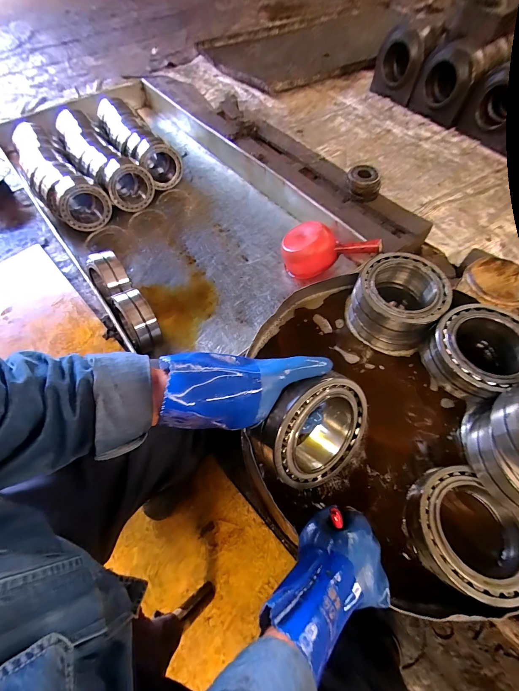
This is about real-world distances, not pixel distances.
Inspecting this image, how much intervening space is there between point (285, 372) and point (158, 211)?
0.936 m

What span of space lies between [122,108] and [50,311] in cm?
76.9

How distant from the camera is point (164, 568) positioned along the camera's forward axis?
65.6 cm

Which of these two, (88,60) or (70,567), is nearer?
(70,567)

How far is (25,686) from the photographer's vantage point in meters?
0.150

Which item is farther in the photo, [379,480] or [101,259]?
[101,259]

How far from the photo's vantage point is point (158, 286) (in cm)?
87.0

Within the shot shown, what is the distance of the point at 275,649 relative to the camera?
0.815 feet

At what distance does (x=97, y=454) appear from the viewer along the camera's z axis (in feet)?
1.047

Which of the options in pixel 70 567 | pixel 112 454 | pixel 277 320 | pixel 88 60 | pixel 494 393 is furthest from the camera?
pixel 88 60

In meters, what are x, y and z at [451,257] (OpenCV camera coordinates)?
(0.673, -0.308, 1.032)

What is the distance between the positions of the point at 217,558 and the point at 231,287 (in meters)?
0.685

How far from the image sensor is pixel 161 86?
1.564 metres

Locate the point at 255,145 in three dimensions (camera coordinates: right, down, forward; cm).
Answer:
(-1.7, -78.5, 115.5)

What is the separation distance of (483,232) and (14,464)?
1409 mm

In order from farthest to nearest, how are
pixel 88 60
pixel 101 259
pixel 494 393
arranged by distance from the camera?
pixel 88 60
pixel 101 259
pixel 494 393

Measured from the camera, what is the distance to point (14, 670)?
155 millimetres

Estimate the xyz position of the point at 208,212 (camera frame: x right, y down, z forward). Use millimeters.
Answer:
(-169, -443, 979)

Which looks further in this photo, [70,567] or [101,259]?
[101,259]

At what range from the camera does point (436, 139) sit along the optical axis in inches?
49.85

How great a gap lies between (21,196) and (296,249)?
122.9 cm

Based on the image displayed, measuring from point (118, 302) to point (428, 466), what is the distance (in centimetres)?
69.0

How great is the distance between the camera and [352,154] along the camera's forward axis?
4.166 ft
